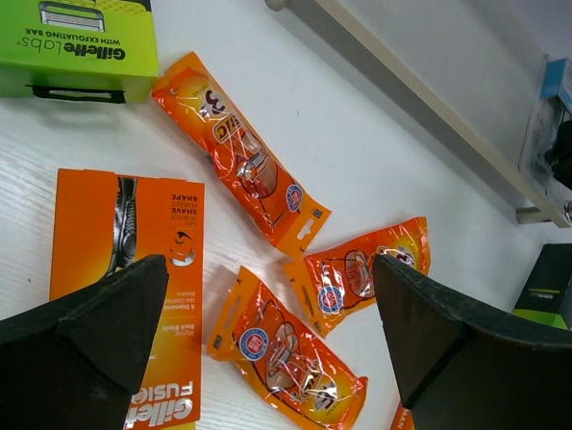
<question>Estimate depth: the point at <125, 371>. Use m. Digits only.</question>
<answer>0.110</answer>
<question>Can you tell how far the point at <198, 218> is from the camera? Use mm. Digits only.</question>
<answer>284</answer>
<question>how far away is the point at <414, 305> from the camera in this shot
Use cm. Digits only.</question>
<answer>10.6</answer>
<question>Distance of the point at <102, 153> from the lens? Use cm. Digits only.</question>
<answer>27.6</answer>
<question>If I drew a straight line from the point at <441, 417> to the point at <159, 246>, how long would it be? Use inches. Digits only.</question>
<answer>8.7</answer>
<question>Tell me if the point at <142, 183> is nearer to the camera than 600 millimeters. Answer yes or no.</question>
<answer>Yes</answer>
